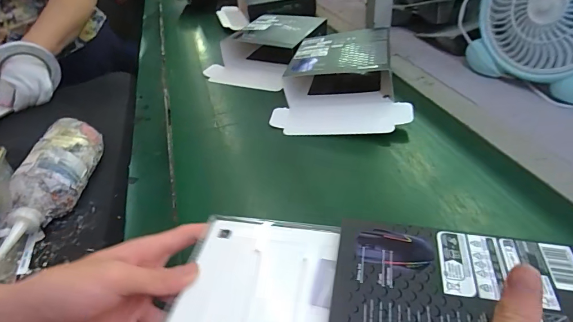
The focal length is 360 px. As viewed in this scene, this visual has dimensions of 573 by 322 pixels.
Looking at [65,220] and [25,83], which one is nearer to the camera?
[65,220]

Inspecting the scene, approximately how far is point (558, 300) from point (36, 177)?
49.7 centimetres

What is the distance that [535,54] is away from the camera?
1.729 ft

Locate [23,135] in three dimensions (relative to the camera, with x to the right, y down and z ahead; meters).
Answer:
(-0.440, -0.042, 0.606)

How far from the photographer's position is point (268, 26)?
75.7 cm

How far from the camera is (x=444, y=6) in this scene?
28.23 inches

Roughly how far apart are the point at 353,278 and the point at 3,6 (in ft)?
3.000

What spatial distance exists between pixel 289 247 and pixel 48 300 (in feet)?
0.555

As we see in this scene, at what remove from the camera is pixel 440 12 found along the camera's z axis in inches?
28.80

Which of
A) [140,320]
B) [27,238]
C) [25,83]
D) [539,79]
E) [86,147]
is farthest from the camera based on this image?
[25,83]

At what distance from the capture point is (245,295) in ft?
0.881

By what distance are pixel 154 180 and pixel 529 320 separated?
0.407 meters

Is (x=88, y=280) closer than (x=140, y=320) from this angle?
Yes

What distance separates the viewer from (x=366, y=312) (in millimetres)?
239

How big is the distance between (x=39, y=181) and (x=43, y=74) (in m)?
0.384

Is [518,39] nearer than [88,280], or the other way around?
[88,280]

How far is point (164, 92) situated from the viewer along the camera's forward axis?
26.18 inches

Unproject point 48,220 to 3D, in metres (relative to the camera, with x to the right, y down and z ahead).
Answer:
(-0.269, 0.067, 0.409)

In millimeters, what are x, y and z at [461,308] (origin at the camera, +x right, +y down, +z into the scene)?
(115, 97, 238)

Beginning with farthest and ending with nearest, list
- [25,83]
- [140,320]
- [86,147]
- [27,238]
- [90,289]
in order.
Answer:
[25,83], [86,147], [27,238], [140,320], [90,289]

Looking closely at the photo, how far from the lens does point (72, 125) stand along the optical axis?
1.626 ft

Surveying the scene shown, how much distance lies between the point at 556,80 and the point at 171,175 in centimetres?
55.6

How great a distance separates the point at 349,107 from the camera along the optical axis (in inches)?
21.17
